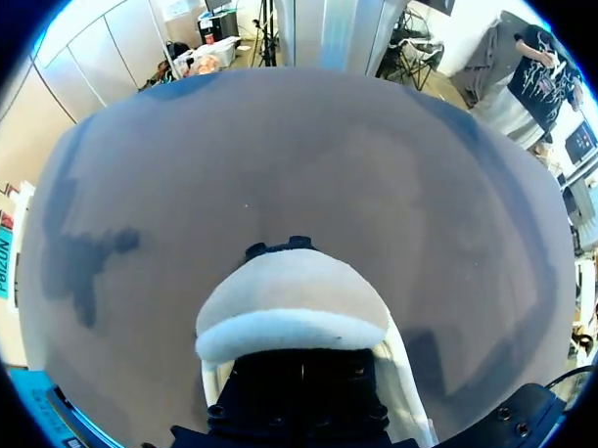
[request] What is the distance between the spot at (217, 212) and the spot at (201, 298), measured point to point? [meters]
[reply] Just about 0.074 m.
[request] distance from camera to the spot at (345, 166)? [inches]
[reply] Roughly 7.3 in from the viewpoint.
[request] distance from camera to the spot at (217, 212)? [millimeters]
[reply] 168 mm, roughly.
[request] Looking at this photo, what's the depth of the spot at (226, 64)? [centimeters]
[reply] That's 148.9 cm.
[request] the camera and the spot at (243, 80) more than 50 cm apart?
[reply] no
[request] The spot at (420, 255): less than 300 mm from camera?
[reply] yes
